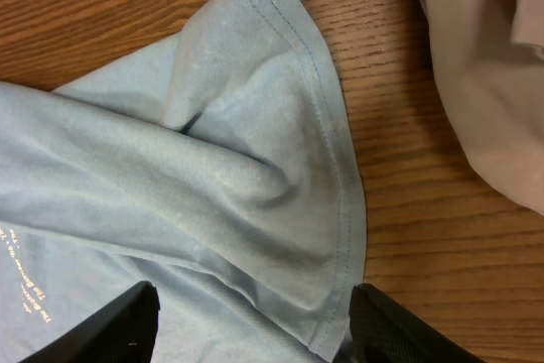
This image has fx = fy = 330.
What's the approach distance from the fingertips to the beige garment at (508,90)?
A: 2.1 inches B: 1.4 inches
B
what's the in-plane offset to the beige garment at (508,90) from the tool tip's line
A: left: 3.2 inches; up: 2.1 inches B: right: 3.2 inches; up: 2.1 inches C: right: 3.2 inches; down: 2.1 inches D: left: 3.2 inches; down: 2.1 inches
B
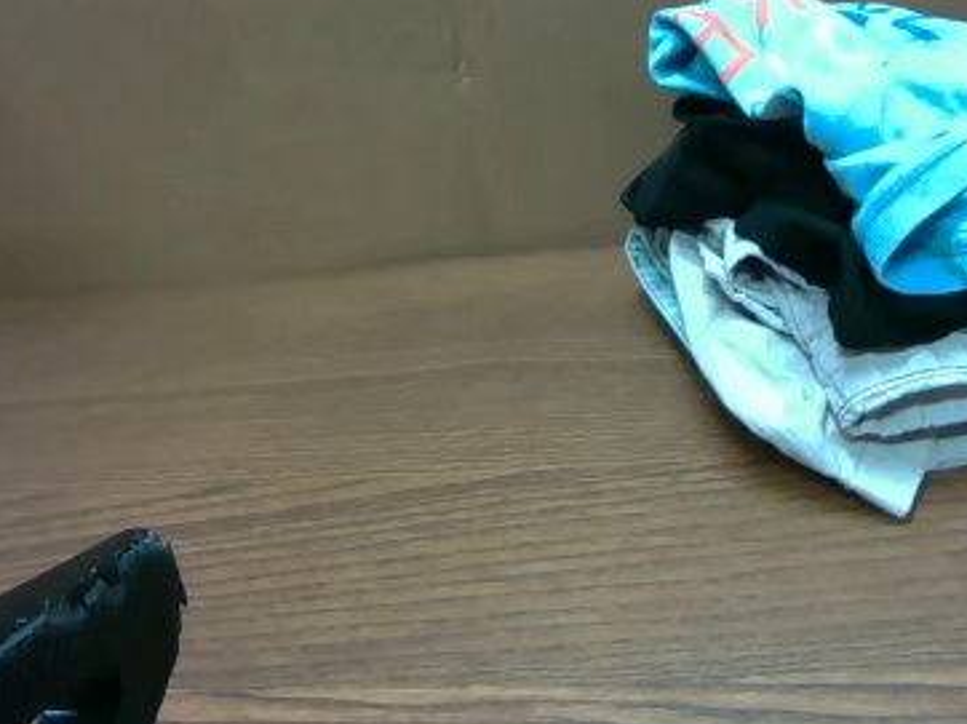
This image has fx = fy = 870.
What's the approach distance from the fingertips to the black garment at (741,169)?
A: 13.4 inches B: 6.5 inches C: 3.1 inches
A
